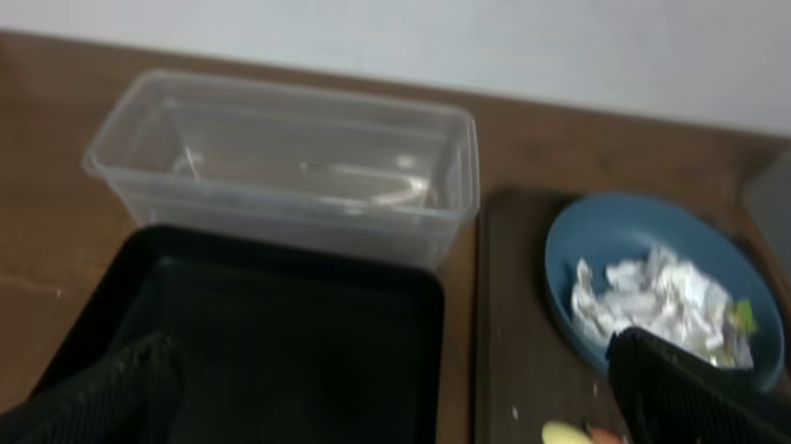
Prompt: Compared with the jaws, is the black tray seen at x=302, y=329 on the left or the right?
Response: Going by the photo, left.

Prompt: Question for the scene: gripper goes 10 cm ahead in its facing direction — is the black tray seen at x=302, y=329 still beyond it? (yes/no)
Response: Yes

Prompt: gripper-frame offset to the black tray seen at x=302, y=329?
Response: It's 7.5 cm to the left, 20.1 cm down and 22.4 cm forward in the gripper's frame.

